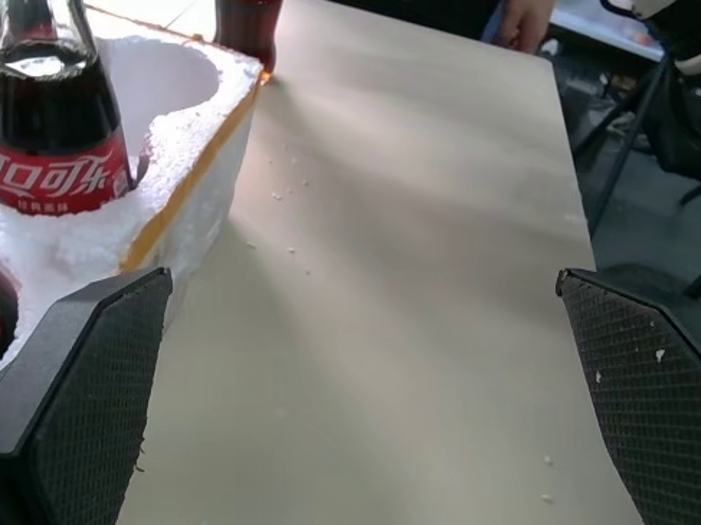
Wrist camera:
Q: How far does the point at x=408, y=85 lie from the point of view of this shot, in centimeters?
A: 54.6 cm
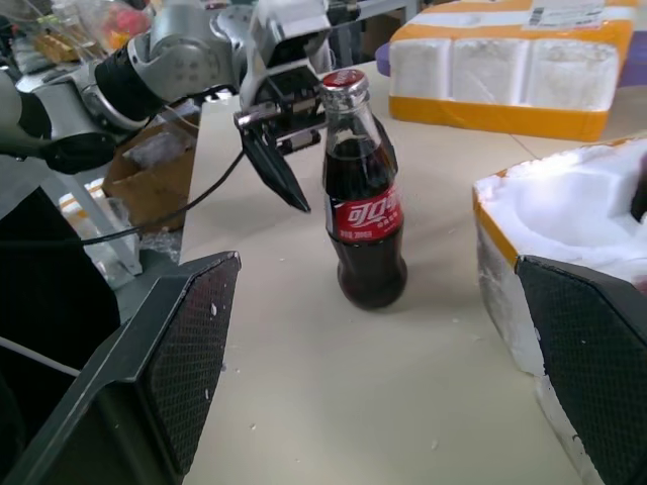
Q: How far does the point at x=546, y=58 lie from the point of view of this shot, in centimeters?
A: 39.6 cm
